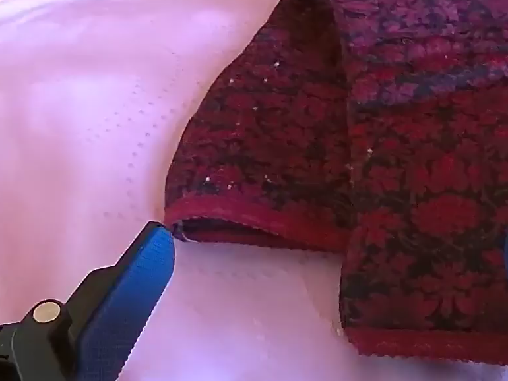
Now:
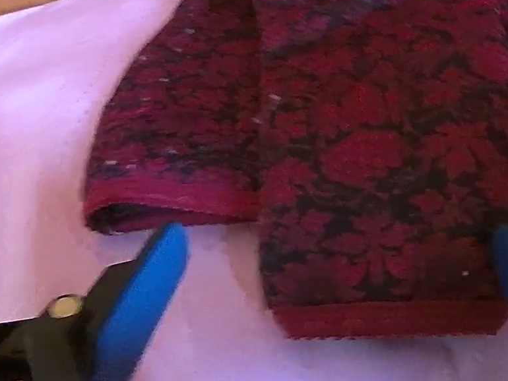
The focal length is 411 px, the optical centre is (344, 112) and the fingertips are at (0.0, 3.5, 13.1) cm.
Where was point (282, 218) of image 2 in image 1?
[373, 256]
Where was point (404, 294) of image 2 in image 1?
[466, 327]
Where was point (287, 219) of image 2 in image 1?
[378, 257]
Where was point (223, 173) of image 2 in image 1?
[311, 207]
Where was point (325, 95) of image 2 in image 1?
[417, 159]
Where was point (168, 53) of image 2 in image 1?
[255, 81]
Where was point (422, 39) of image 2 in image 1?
[500, 125]
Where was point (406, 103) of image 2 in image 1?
[485, 177]
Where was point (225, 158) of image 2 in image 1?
[314, 194]
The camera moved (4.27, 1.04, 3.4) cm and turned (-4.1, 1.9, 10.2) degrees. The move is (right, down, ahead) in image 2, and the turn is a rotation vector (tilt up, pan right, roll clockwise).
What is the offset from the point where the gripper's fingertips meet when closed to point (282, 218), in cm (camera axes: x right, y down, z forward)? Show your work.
In image 1: (373, 256)
Lens distortion: small
Corrected for the turn = (373, 256) rotated by (4.1, -1.9, -10.2) degrees = (381, 218)
Disparity in x = 381 - 282 = 99 px
Pixels from centre = 381 - 344 = 37 px
Depth = (focal length * move right - pixels from centre * move ahead) / disparity = (411 * 4.27 - 37 * 3.4) / 99 = (1754.97 - 125.8) / 99 = 1629.17 / 99 = 16.5 cm
Right of the camera: about -2.6 cm
Down from the camera: about 4.4 cm
From the fingertips = (right, down, depth) - fingertips = (-2.6, 4.4, 16.5) - (0.0, 3.5, 13.1) = (-2.6, 0.9, 3.4) cm
Would closing now pinch that exact spot? no
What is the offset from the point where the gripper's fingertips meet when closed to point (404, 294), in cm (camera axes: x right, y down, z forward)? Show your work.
In image 1: (466, 327)
Lens distortion: too large to triangulate
Estimated depth: about 13.1 cm
Right of the camera: about 2.1 cm
Down from the camera: about 6.3 cm
From the fingertips = (right, down, depth) - fingertips = (2.1, 6.3, 13.1) - (0.0, 3.5, 13.1) = (2.1, 2.8, 0.0) cm
Would closing now pinch that exact spot? no
